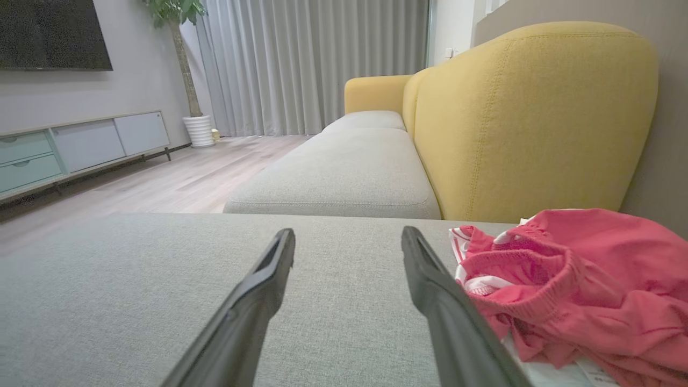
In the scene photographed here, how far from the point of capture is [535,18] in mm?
848

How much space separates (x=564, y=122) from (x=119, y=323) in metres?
0.670

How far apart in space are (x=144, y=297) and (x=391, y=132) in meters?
1.296

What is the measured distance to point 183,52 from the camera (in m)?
3.031

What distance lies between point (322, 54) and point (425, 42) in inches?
51.87

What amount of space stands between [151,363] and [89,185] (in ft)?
8.906

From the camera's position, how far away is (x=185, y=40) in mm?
3244

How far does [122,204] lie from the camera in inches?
64.68

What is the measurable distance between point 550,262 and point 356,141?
0.990m

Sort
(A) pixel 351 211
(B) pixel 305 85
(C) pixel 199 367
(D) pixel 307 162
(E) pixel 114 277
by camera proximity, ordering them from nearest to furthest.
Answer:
(C) pixel 199 367, (E) pixel 114 277, (A) pixel 351 211, (D) pixel 307 162, (B) pixel 305 85

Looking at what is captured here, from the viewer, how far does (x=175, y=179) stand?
6.794 feet

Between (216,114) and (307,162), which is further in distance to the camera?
(216,114)

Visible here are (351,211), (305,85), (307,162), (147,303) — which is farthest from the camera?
(305,85)

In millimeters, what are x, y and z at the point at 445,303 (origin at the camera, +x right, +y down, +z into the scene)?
(28, 25, 74)

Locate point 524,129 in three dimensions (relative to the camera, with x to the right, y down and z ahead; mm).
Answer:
(312, -147, 450)

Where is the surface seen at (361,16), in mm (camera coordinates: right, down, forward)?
(211, -2444, 3211)

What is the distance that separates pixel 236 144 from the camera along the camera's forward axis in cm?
339.2

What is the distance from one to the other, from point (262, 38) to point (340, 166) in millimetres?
3609

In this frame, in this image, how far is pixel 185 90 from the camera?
326.0cm

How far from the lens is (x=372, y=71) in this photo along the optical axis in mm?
3445

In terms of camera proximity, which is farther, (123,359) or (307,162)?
(307,162)

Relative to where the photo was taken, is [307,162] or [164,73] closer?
[307,162]

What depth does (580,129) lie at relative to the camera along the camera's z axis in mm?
430
